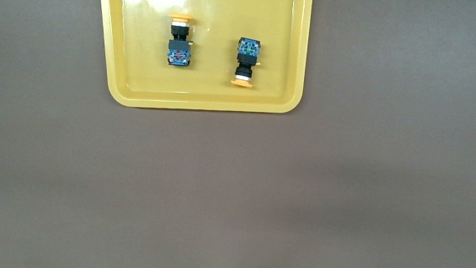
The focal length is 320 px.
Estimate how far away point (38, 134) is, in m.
0.61
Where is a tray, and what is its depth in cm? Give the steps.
Pixel: (268, 11)
Opposite edges: (105, 45), (306, 45)
Size in pixels = 306 - 105 = 201 px
True size ≈ 33.4 cm
Depth = focal length * true size / size in pixels = 320 * 33.4 / 201 = 53.2 cm
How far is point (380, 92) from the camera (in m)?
0.58
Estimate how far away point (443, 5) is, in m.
0.53
